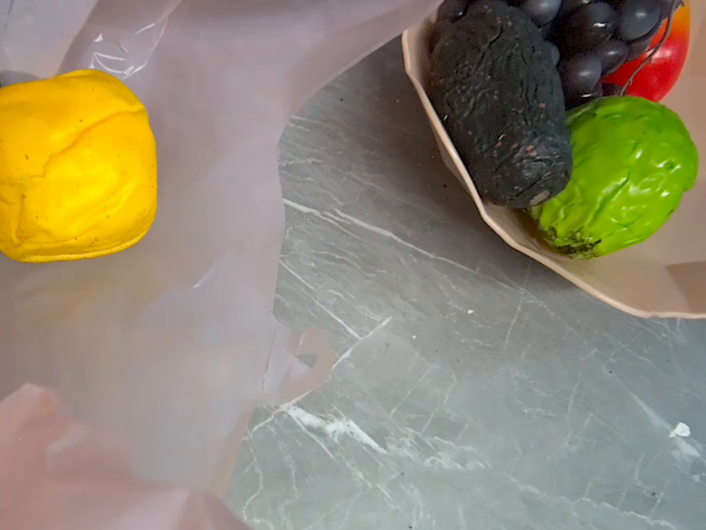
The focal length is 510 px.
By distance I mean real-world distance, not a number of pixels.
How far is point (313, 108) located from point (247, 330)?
0.424 feet

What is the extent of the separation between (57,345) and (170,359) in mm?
52

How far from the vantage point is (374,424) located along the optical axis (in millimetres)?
253

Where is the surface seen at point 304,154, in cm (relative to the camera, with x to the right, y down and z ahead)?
(-2.9, -5.7, 28.7)

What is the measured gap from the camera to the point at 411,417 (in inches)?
10.34

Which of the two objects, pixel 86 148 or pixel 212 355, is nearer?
pixel 86 148

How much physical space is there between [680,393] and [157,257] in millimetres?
295

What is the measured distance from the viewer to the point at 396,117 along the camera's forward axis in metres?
0.32

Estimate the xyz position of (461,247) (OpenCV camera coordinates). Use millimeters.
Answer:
(56, -8, 308)

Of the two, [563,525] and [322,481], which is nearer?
[322,481]

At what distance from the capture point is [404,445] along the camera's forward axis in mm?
256

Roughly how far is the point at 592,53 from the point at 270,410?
0.760ft

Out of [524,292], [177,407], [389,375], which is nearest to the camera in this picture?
[177,407]

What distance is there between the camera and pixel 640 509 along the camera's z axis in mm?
297

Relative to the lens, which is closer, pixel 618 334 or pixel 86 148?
pixel 86 148

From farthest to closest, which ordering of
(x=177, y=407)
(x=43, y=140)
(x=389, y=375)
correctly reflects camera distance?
(x=389, y=375) → (x=177, y=407) → (x=43, y=140)

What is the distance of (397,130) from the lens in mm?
318

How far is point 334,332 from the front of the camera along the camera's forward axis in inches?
10.26

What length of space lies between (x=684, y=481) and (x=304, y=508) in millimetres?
210

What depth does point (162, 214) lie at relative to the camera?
0.790 feet

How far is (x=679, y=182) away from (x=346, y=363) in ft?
0.54

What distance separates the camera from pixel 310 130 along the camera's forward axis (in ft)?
0.96

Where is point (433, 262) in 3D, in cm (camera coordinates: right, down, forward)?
(4.0, 0.0, 29.7)
